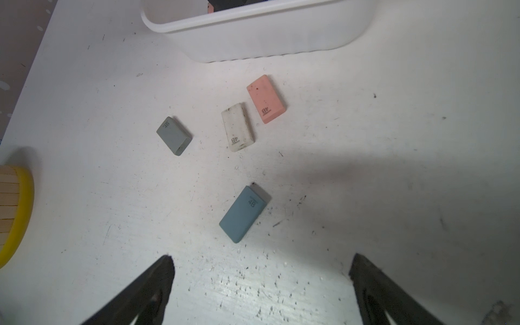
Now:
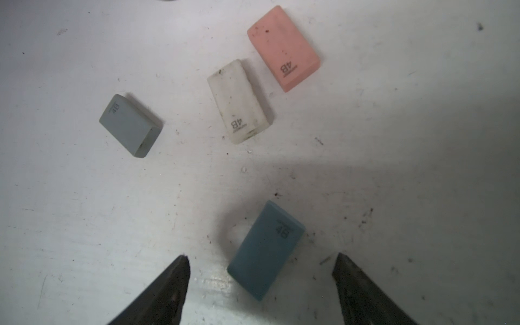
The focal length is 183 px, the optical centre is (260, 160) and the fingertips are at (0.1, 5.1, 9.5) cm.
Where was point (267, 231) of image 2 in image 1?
[243, 203]
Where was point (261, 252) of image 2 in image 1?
[239, 214]
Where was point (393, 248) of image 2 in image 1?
[314, 219]
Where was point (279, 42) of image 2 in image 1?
[262, 95]
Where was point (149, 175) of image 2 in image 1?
[181, 166]
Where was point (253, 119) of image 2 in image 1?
[243, 138]
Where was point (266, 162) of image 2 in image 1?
[249, 163]
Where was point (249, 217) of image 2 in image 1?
[236, 195]
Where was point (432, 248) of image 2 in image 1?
[336, 221]
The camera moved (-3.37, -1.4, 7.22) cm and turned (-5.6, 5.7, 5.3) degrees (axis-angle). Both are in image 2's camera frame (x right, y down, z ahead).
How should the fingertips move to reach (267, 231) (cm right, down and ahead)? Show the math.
Match in image 1: (243, 203)
Lens distortion: small
Without the rotation = (243, 203) rotated by (5.6, -5.7, -5.3) degrees = (228, 187)
Shift in y = 187 − 231 = -44 px
Pixels from centre = 187 − 160 = 27 px
Depth = (focal length × move down − pixels from centre × move ahead) ÷ shift = (183 × (-1.4) − 27 × 7.22) ÷ (-44) = (-256.2 − 194.94) ÷ (-44) = -451.14 ÷ (-44) = 10.3 cm
Right of the camera ≈ 0.4 cm
Down from the camera ≈ 3.7 cm
From the fingertips = (right, down, depth) − fingertips = (0.4, 3.7, 10.3) − (0.1, 5.1, 9.5) = (0.3, -1.4, 0.8) cm
Is that point where the fingertips would close? maybe
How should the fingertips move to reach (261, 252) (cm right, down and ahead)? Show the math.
Match in image 1: (239, 214)
Lens distortion: small
Without the rotation = (239, 214) rotated by (5.6, -5.7, -5.3) degrees = (225, 198)
Shift in y = 198 − 252 = -54 px
Pixels from centre = 198 − 160 = 38 px
Depth = (focal length × move down − pixels from centre × move ahead) ÷ shift = (183 × (-1.4) − 38 × 7.22) ÷ (-54) = (-256.2 − 274.36) ÷ (-54) = -530.56 ÷ (-54) = 9.8 cm
Right of the camera ≈ 0.0 cm
Down from the camera ≈ 4.6 cm
From the fingertips = (right, down, depth) − fingertips = (0.0, 4.6, 9.8) − (0.1, 5.1, 9.5) = (-0.1, -0.5, 0.3) cm
Is that point where the fingertips would close? yes
